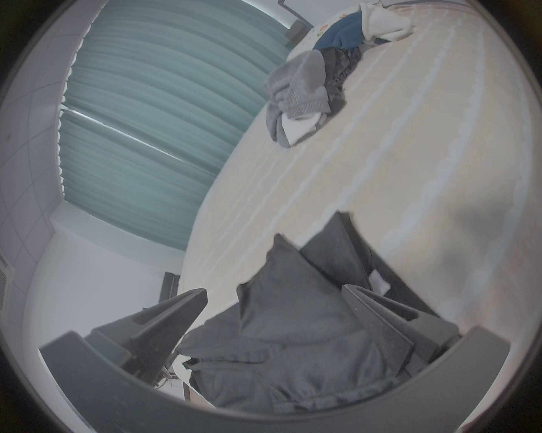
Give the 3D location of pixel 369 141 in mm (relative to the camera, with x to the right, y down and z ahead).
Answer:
(128, -97, 155)

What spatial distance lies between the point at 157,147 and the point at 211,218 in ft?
4.136

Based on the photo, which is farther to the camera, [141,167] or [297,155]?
[141,167]

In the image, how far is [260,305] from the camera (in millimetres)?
200

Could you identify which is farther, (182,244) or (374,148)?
(182,244)

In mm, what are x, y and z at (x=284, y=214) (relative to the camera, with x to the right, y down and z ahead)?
(23, -5, 246)

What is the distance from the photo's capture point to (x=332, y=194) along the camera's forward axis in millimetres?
181

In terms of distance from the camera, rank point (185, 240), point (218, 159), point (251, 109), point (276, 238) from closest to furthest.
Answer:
1. point (276, 238)
2. point (251, 109)
3. point (218, 159)
4. point (185, 240)

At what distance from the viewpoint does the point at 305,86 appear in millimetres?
205

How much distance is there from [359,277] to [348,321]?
0.135 feet

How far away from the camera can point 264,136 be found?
0.547 meters

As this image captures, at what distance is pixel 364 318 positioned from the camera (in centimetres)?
6.1

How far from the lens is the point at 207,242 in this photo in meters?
0.610

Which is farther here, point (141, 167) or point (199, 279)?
point (141, 167)

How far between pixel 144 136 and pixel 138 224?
1360 millimetres

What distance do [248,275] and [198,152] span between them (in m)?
1.571

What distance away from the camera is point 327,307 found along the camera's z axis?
127mm

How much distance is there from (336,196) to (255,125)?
0.944 m

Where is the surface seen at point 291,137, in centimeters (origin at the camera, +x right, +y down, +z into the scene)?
(4.4, -16.9, 29.0)

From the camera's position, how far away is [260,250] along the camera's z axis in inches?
10.26

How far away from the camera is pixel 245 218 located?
37.0 cm

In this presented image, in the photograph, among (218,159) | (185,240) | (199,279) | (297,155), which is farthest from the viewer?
(185,240)

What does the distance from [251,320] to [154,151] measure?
184.4 centimetres
